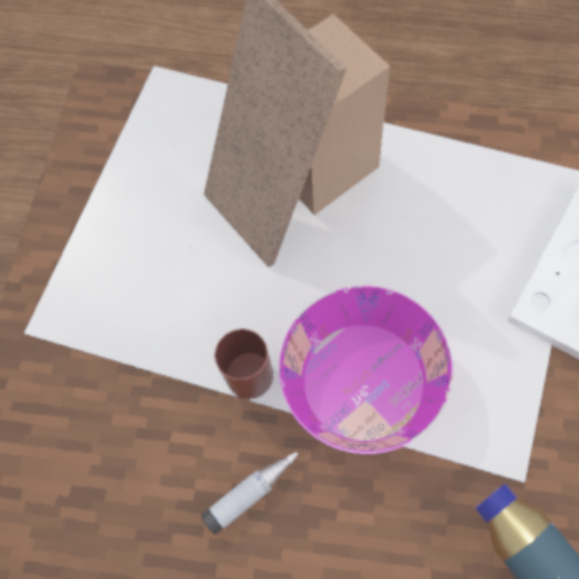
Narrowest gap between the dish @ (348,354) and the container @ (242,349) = 0.7 cm
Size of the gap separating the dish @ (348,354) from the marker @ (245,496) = 2.7 cm
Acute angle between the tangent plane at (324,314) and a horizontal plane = 69°
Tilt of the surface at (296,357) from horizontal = 69°
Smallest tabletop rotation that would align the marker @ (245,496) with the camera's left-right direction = 38°
